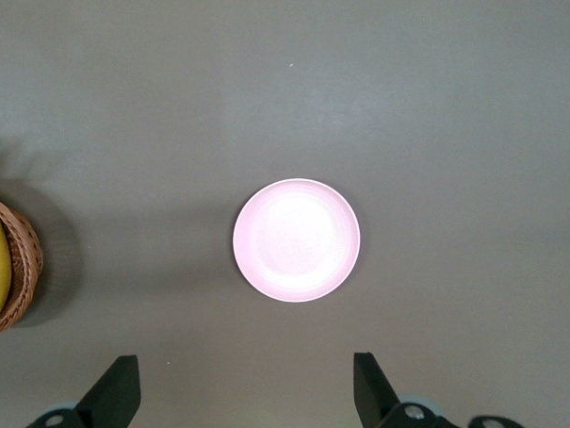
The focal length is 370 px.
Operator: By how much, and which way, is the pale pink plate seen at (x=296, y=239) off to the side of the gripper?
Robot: Close to 2.2in right.
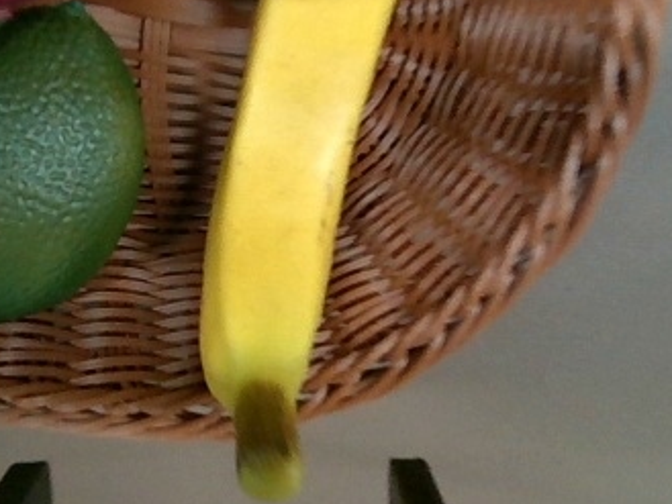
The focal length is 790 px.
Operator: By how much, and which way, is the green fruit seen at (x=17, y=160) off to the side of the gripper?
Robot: Close to 2.1in left.
